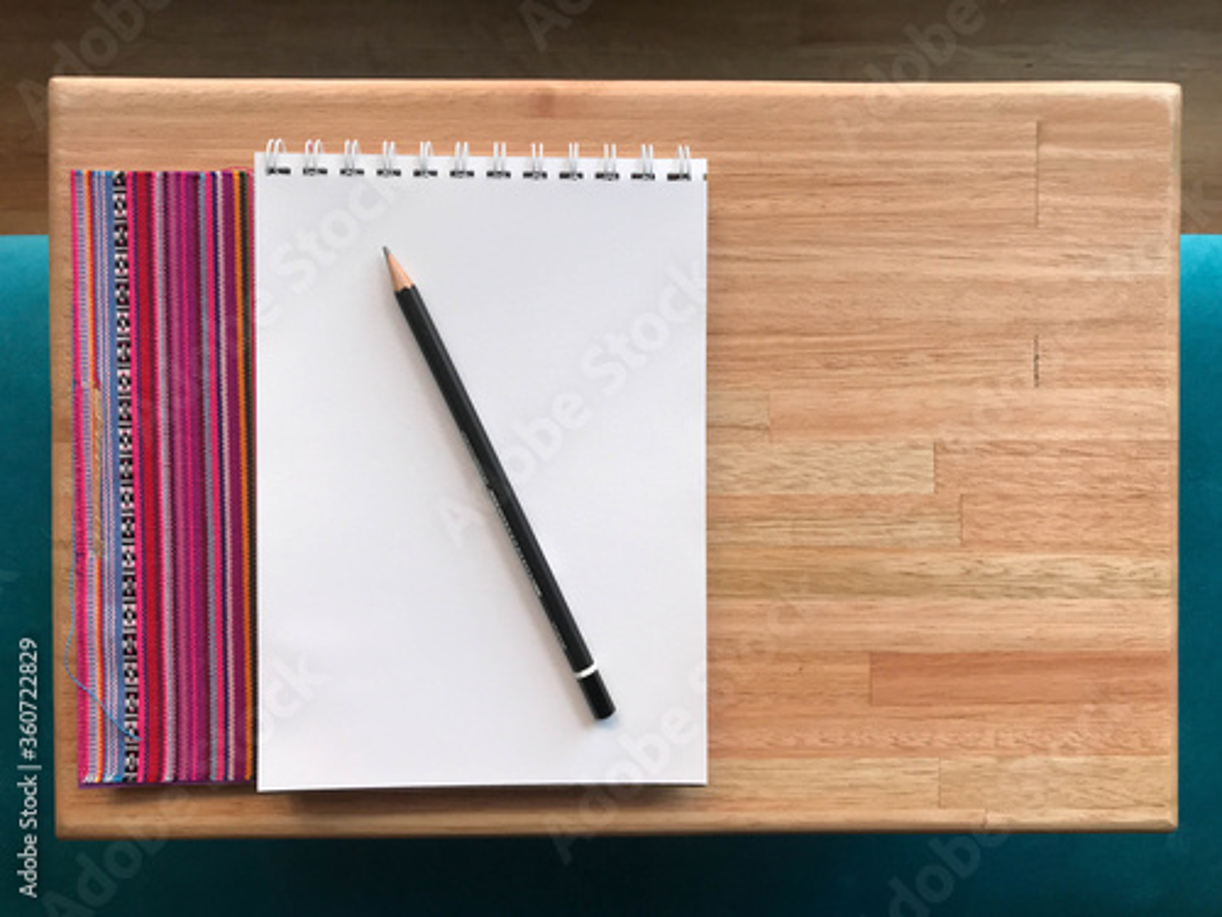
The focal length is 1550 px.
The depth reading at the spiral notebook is 52.0 cm.
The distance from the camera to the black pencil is 51.7 cm.
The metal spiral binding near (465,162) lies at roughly 52.1 cm from the camera.
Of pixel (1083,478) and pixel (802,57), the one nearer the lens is pixel (1083,478).
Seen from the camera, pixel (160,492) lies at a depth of 52.5 cm.
